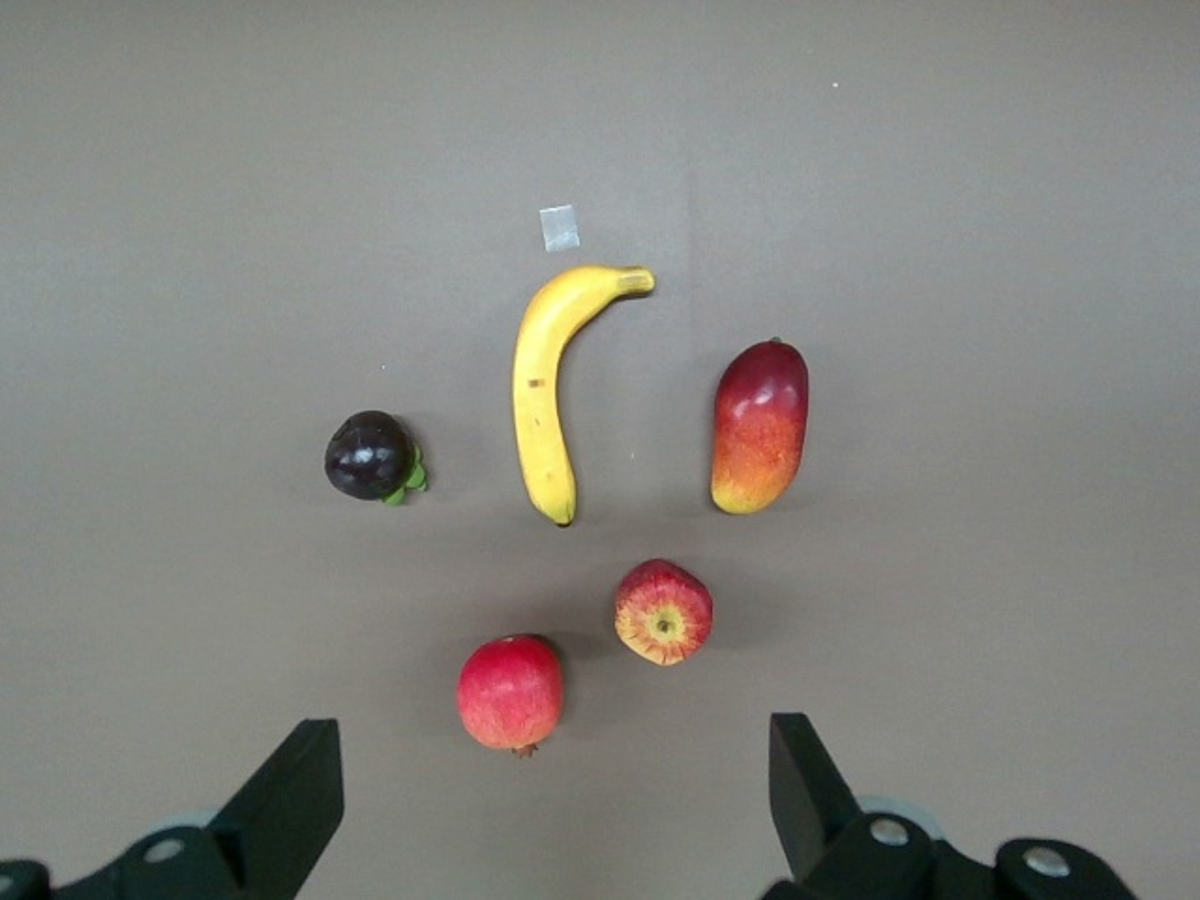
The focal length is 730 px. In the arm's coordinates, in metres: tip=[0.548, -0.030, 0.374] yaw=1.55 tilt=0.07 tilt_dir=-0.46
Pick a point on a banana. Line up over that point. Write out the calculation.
Banana: pixel (576, 295)
Going straight down, the gripper lands at: (606, 466)
Offset right in the image ≈ -0.017 m
Offset up in the image ≈ 0.123 m
Image right, in the arm's axes = (cos(yaw), sin(yaw)) = (cos(1.55), sin(1.55)) = (0.021, 1.000)
Image up, in the arm's axes = (-sin(yaw), cos(yaw)) = (-1.000, 0.021)
Move = offset right × image right + offset up × image up = -0.017 × (0.021, 1.000) + 0.123 × (-1.000, 0.021) = (-0.123, -0.014) m
Goal = tip + move = (0.548, -0.030) + (-0.123, -0.014) = (0.425, -0.044) m
Length of the move = √((-0.123)² + (-0.014)²) = 0.124 m
Lined up to begin with (within 0.02 m)? 0.124 ≥ 0.02, so no
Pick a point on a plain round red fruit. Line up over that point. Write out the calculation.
Plain round red fruit: pixel (510, 683)
Going straight down, the gripper lands at: (606, 466)
Offset right in the image ≈ -0.068 m
Offset up in the image ≈ -0.141 m
Image right, in the arm's axes = (cos(yaw), sin(yaw)) = (cos(1.55), sin(1.55)) = (0.021, 1.000)
Image up, in the arm's axes = (-sin(yaw), cos(yaw)) = (-1.000, 0.021)
Move = offset right × image right + offset up × image up = -0.068 × (0.021, 1.000) + (-0.141) × (-1.000, 0.021) = (0.140, -0.071) m
Goal = tip + move = (0.548, -0.030) + (0.140, -0.071) = (0.688, -0.101) m
Length of the move = √(0.140² + (-0.071)²) = 0.157 m
Lined up to begin with (within 0.02 m)? 0.157 ≥ 0.02, so no
